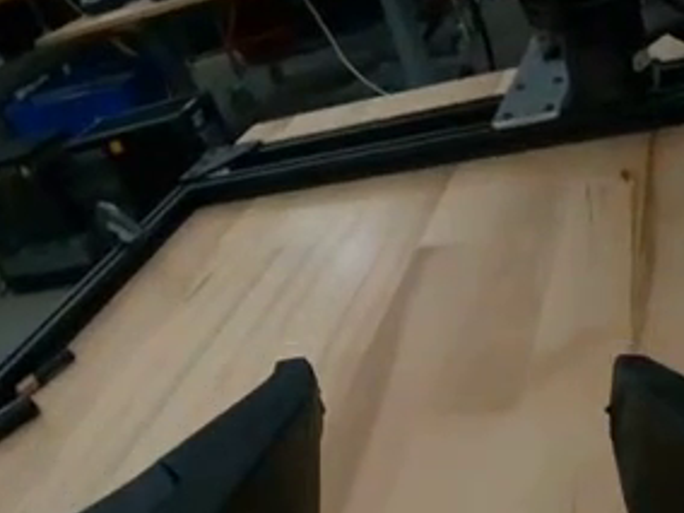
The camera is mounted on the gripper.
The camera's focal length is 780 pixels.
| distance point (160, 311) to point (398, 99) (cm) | 33 |
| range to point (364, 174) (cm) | 63 |
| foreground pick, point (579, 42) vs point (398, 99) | point (579, 42) |
